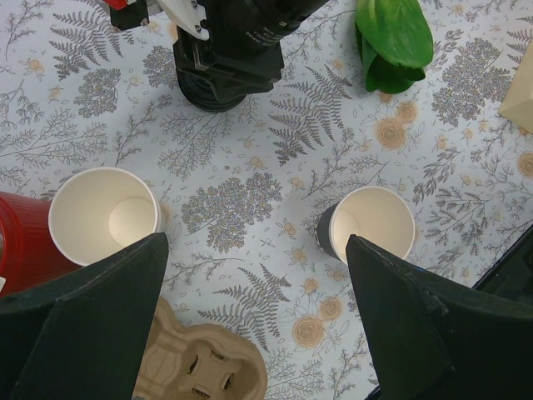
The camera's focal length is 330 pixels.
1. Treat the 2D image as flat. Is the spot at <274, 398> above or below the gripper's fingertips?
below
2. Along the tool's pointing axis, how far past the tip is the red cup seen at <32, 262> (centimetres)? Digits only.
5.3
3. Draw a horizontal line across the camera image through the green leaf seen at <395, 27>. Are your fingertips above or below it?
below
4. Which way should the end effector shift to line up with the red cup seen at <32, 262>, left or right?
left
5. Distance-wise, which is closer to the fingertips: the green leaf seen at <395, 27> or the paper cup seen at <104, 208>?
paper cup
